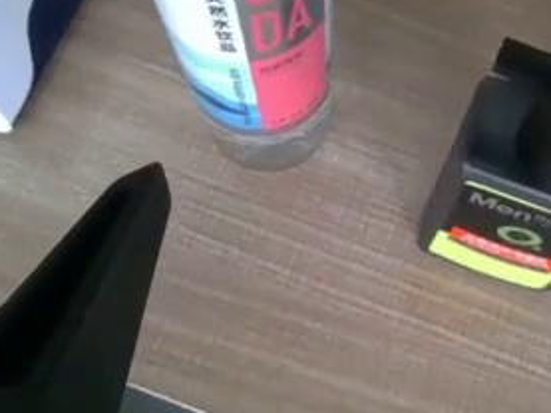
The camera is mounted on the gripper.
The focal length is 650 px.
(1) How far from the camera would you say the surface at <490, 376> is?
A. 108.5 cm B. 218.4 cm C. 53.9 cm D. 26.8 cm
Solution: D.
(2) The surface at <448, 102> — depth?
A. 82.0 cm B. 30.5 cm C. 18.6 cm D. 50.0 cm
Solution: B.
(3) the surface at <16, 255> further than 10 cm from cam
A. Yes B. No
Solution: A.
(4) Tell me if the surface at <319, 265> is beyond 12 cm from the camera.
A. Yes B. No
Solution: A.
(5) the camera and the surface at <44, 136> more than 70 cm apart?
A. No B. Yes
Solution: A.
